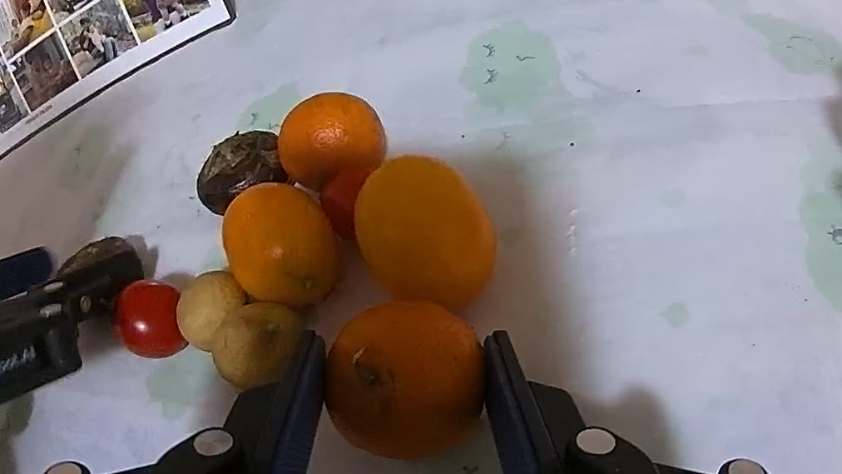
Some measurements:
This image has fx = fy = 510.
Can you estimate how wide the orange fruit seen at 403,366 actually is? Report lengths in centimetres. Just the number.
3.4
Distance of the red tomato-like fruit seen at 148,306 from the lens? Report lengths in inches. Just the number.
6.2
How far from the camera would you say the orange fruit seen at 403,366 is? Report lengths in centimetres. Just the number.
10.5
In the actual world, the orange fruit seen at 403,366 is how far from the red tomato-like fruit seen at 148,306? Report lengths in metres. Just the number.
0.100
